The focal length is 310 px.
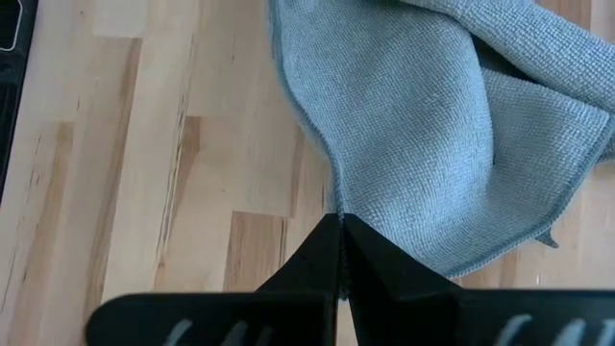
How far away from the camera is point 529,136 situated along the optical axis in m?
0.183

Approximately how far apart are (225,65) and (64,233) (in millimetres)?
170

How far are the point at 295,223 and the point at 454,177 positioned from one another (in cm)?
10.3

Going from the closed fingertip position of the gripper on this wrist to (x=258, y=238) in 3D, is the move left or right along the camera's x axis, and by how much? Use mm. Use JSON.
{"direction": "left", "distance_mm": 47}

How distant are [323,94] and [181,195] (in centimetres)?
12.1

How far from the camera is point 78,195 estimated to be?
227mm

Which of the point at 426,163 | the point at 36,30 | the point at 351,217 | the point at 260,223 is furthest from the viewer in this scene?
the point at 36,30

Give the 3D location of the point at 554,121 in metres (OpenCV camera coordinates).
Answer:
(0.138, -0.030, 0.175)

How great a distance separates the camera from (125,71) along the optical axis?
0.761 ft

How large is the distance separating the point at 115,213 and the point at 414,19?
245 millimetres

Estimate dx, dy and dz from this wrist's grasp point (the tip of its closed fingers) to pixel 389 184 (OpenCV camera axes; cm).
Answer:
(3.2, -1.3, 6.3)

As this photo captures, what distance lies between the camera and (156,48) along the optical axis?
0.757 feet

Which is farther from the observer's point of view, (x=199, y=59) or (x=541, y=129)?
(x=199, y=59)

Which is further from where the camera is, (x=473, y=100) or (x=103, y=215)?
(x=103, y=215)

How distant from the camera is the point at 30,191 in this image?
0.761 ft

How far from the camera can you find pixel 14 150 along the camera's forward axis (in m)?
0.236

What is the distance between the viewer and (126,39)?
23.4 centimetres

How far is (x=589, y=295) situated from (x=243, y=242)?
196 mm

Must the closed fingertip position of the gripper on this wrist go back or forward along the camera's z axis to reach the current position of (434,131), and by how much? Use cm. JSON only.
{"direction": "forward", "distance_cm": 6.8}

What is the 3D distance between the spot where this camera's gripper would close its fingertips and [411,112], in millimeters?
106

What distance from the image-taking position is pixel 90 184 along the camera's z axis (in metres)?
0.227

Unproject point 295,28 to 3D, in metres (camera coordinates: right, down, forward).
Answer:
(-0.012, -0.101, 0.213)

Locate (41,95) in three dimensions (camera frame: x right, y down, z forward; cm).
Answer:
(-21.0, -6.1, 23.8)

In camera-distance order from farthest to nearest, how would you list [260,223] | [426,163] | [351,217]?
[260,223] > [426,163] > [351,217]

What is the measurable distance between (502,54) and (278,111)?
0.482 ft

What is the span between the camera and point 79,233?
0.736 feet

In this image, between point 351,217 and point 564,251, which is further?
point 564,251
